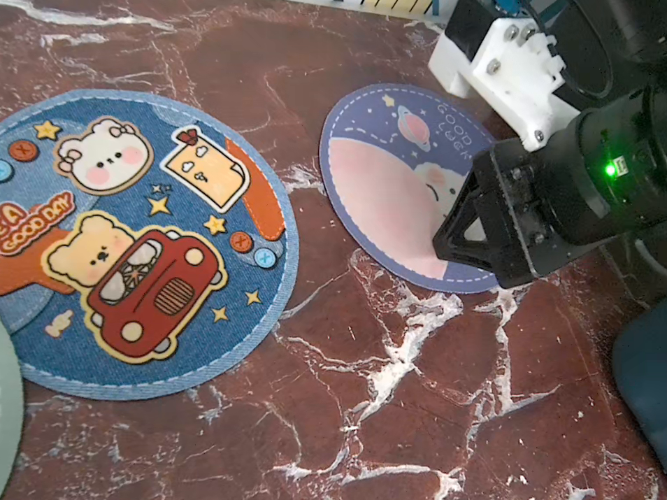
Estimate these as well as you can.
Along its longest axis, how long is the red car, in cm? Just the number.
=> 7.5
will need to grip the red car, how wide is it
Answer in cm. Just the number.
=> 4.8
